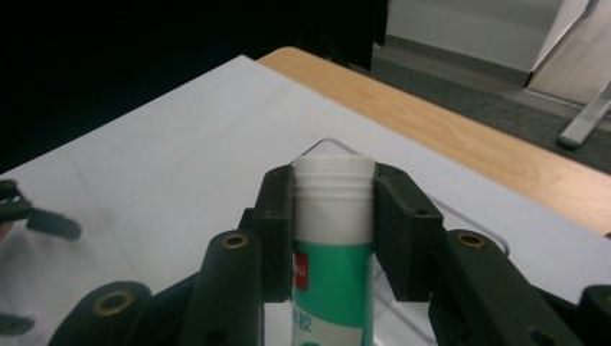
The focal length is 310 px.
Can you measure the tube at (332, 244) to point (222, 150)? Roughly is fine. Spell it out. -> three hundred six millimetres
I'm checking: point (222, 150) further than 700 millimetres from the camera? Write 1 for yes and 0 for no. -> 0
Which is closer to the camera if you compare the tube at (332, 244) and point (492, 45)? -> the tube at (332, 244)
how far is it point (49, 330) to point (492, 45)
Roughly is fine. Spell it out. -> one thousand seven hundred nine millimetres
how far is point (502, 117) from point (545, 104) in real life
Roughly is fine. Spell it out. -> two hundred twelve millimetres
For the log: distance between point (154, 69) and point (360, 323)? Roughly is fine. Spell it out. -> eight hundred sixty-one millimetres
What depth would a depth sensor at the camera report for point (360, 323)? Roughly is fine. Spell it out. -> eighty-nine millimetres
